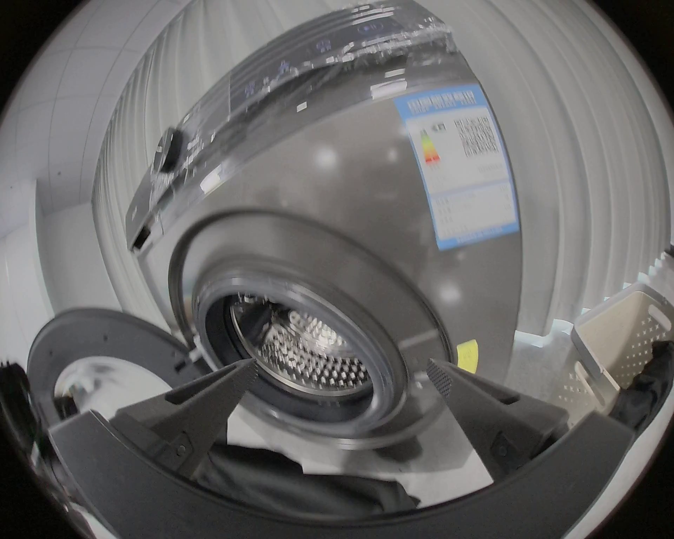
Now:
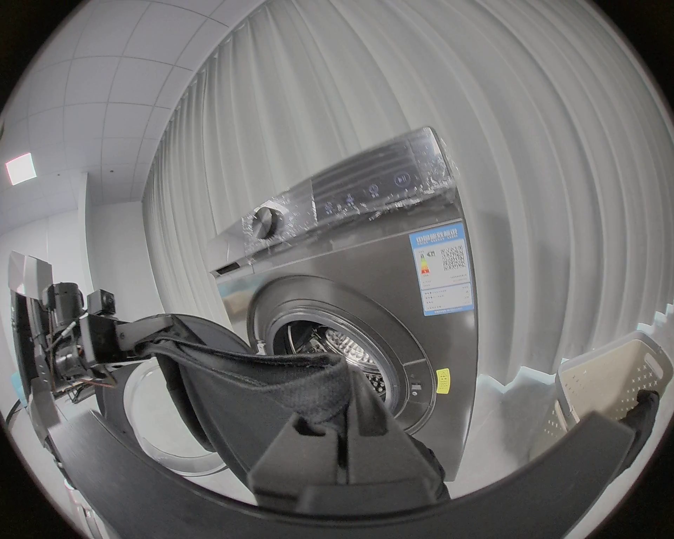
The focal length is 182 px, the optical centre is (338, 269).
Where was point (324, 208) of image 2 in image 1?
[243, 92]
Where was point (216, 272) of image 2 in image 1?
[135, 248]
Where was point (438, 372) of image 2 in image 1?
[459, 348]
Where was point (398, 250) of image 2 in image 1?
[378, 126]
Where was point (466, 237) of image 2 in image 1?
[489, 107]
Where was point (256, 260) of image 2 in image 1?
[163, 211]
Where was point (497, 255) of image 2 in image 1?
hidden
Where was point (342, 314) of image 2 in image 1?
[287, 273]
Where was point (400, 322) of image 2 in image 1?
[394, 270]
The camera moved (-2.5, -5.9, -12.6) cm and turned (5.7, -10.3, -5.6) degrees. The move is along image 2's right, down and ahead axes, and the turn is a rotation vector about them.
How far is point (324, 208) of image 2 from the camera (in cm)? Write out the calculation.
In image 1: (243, 92)
Lens distortion: too large to triangulate
Depth by eye ≈ 26.0 cm
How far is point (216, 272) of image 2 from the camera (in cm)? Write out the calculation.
In image 1: (135, 248)
Lens distortion: too large to triangulate
Depth by eye ≈ 45.4 cm
